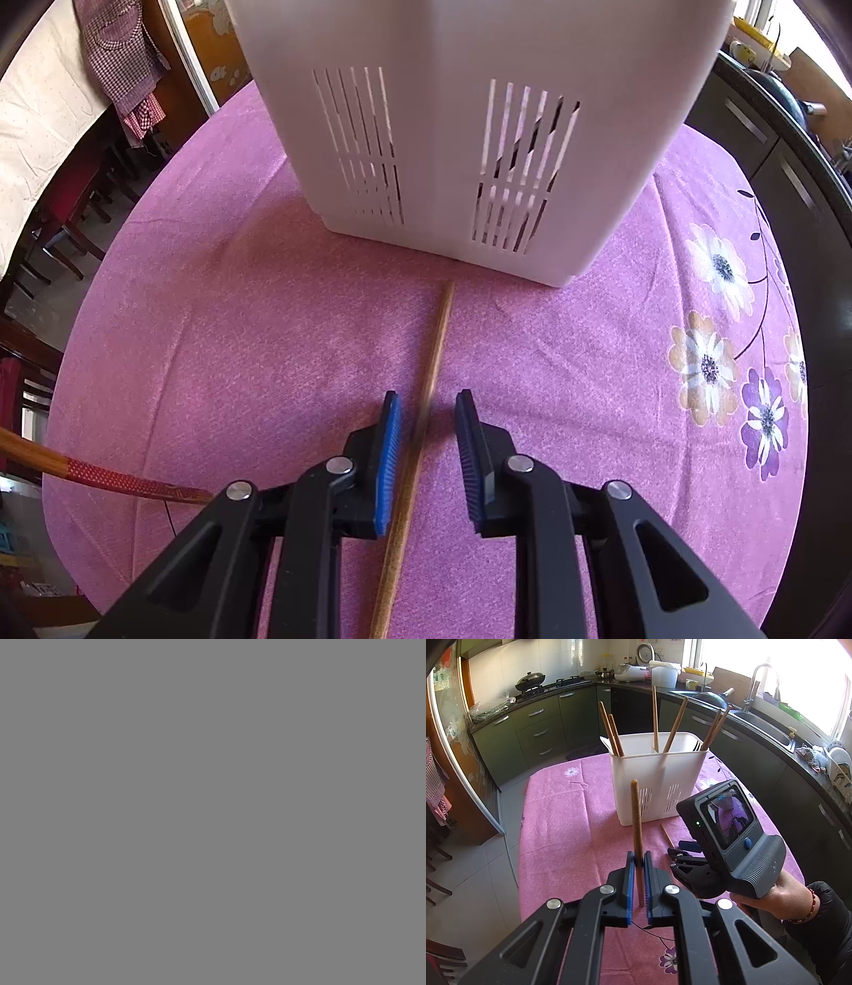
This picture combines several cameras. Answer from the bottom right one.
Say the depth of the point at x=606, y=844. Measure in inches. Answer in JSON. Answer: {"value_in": 11.7}
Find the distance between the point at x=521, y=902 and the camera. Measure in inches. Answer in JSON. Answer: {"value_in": 8.3}
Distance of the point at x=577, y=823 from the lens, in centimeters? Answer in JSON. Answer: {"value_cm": 32.4}
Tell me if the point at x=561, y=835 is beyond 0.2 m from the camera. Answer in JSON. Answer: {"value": true}
